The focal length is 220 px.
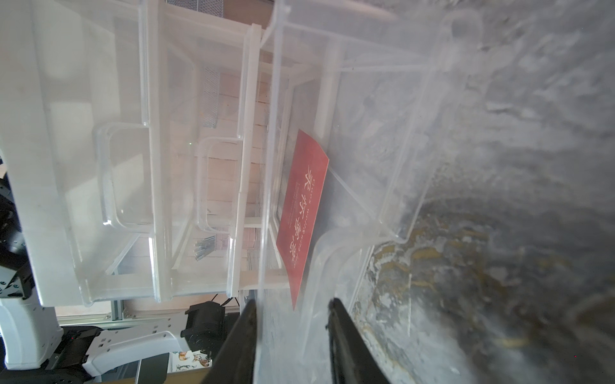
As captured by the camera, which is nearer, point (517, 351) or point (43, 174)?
point (517, 351)

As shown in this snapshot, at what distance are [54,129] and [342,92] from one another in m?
0.205

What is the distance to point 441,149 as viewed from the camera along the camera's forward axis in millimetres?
87

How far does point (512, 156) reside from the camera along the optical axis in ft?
0.215

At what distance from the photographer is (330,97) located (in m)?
0.179

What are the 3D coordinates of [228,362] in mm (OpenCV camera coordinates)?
(-19, 47, 62)

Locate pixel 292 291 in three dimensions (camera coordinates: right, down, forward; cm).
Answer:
(-0.3, 9.4, 21.3)

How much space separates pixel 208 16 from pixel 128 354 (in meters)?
0.559

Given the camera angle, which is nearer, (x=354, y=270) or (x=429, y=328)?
(x=429, y=328)

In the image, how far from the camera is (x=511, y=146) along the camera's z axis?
2.59 inches

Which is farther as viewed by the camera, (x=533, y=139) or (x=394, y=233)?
(x=394, y=233)

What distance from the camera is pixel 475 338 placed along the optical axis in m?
0.071

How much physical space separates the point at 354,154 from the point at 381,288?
0.260 ft

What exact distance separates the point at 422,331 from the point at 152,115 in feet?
0.641

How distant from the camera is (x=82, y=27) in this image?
152 mm

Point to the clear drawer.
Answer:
(365,149)

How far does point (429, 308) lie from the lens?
0.088m

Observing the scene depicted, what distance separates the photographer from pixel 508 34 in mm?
68
